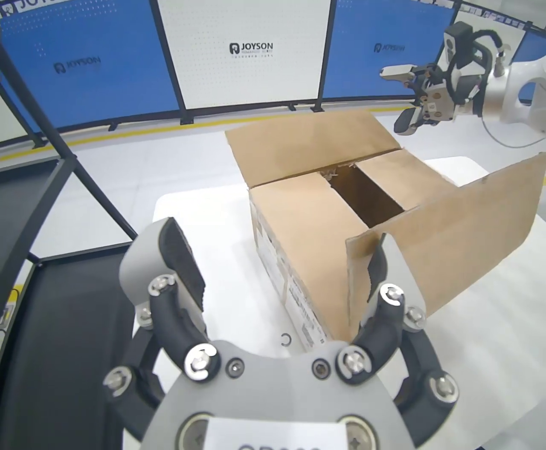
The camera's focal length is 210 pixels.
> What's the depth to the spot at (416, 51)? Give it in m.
2.107 metres
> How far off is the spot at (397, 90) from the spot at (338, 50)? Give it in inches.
39.4 inches
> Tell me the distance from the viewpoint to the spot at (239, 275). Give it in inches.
15.1 inches
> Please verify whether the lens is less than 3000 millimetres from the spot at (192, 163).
Yes
